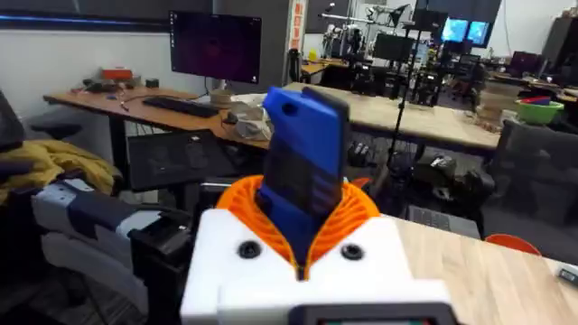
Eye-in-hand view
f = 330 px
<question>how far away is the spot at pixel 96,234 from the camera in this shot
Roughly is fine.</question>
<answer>41cm</answer>
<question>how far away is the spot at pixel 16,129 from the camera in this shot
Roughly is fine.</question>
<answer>138cm</answer>
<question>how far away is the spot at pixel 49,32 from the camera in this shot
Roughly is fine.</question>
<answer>171cm</answer>
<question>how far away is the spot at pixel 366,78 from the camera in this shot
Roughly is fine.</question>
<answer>268cm</answer>
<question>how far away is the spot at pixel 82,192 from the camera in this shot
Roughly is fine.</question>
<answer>43cm</answer>
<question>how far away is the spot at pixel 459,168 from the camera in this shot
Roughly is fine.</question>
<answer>232cm</answer>
